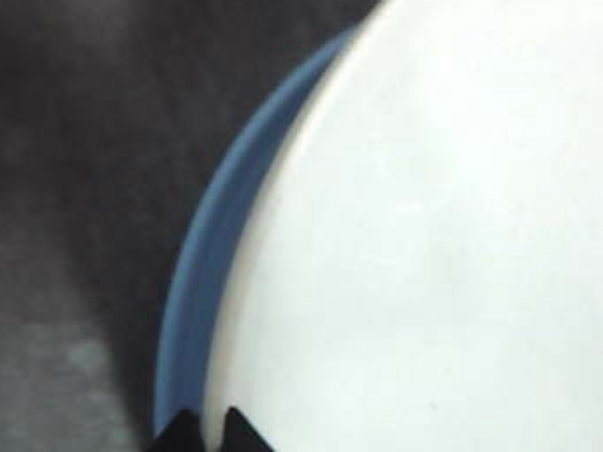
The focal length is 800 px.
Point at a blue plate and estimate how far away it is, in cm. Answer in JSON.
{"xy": [204, 262], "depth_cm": 17.8}
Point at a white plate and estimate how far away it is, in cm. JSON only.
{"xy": [489, 319], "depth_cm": 14.9}
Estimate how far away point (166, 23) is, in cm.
19.8
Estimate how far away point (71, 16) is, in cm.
19.0
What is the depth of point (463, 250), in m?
0.15
